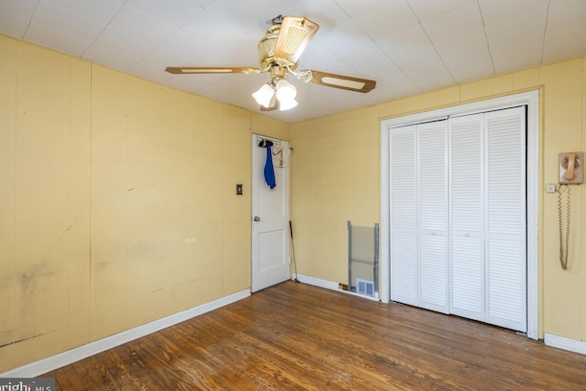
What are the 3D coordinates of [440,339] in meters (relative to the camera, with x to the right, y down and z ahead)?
(1.35, 1.31, 2.47)

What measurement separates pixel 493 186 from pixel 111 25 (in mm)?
3463

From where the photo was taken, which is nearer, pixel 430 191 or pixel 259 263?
pixel 430 191

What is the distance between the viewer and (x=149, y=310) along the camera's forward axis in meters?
2.65

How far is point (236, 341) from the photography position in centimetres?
248

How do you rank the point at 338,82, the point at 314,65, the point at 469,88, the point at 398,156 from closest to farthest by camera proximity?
the point at 338,82 → the point at 314,65 → the point at 469,88 → the point at 398,156

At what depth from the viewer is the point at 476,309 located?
279cm

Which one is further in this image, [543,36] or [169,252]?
[169,252]

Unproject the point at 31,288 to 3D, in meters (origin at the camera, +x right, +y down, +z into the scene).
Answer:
(-1.93, 0.69, 2.02)

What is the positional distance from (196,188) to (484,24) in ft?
9.38

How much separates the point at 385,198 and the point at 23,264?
3.41 metres

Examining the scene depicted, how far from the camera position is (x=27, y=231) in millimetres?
2001

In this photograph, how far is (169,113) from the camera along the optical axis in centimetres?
281

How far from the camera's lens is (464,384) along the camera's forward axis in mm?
1895

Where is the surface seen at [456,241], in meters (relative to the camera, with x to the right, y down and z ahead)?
(1.76, 0.49, 2.91)

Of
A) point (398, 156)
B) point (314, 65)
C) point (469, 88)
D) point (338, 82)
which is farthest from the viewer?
point (398, 156)

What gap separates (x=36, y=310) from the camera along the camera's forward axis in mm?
2041

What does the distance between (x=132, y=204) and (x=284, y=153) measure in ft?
7.37

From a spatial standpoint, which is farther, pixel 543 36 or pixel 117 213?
pixel 117 213

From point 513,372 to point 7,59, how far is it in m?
4.27

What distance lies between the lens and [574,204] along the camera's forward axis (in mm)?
2261

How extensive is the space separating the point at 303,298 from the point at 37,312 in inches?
99.8

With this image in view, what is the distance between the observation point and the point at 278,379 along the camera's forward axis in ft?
6.48
